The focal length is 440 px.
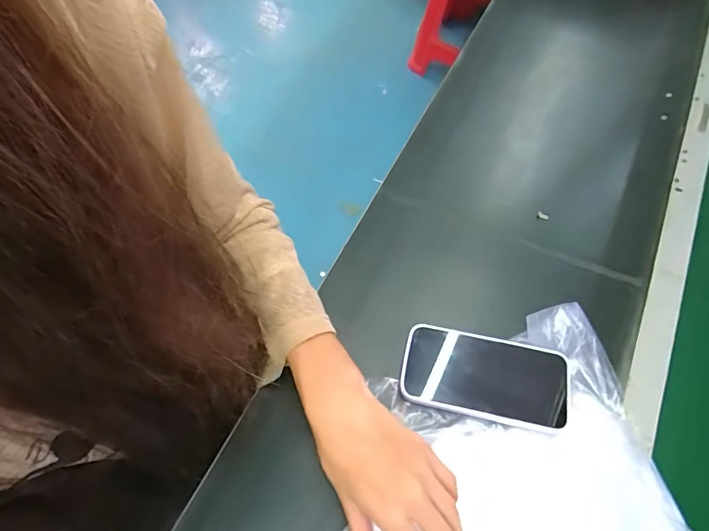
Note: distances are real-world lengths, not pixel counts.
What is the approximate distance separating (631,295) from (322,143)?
165.6 cm

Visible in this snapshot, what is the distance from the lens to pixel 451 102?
56.9cm

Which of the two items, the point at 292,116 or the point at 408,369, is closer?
the point at 408,369

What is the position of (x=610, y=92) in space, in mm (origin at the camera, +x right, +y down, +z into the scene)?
(346, -234, 595)

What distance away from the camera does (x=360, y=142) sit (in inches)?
73.12

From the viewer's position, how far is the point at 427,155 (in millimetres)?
534

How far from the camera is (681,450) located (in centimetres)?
43.7

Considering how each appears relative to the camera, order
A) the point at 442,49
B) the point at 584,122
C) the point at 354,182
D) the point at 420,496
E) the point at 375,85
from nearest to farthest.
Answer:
the point at 420,496 < the point at 584,122 < the point at 442,49 < the point at 375,85 < the point at 354,182

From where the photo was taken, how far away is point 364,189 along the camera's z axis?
1.931 metres

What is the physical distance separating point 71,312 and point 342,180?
1.820 metres

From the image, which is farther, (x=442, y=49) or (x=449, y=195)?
(x=442, y=49)

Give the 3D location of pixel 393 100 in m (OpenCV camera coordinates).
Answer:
(0.151, -0.635, 1.692)

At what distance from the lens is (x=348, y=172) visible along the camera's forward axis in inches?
76.30

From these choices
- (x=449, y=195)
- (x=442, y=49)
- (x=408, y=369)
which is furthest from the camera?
(x=442, y=49)

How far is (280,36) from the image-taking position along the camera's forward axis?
1.773 meters

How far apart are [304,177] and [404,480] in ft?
5.990

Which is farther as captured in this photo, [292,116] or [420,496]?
[292,116]

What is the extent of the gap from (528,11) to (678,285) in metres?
0.478

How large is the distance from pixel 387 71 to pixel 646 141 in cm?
129.8

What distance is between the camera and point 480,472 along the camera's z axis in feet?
1.244

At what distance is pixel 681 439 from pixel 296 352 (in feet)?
1.292

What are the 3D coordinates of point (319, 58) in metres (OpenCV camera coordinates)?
(-0.144, -0.842, 1.792)

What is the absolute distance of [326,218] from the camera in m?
2.054
